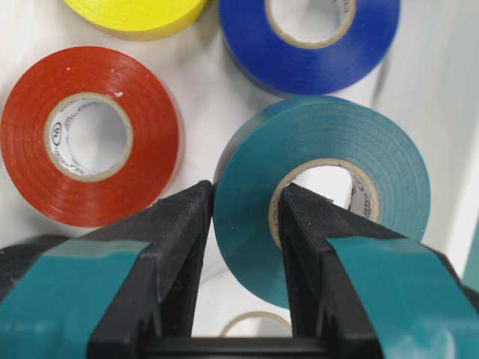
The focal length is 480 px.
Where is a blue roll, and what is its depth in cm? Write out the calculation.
Pixel: (287, 66)
Edge pixels: (228, 47), (388, 47)
Span in pixels = 388 - 228 = 160 px
Real span ≈ 6.5 cm
Depth = focal length * real span / span in pixels = 480 * 6.5 / 160 = 19.5 cm
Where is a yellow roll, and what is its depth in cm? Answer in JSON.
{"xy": [140, 20], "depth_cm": 18.7}
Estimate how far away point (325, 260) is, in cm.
8.3
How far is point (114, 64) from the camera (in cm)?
18.6
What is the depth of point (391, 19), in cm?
19.2
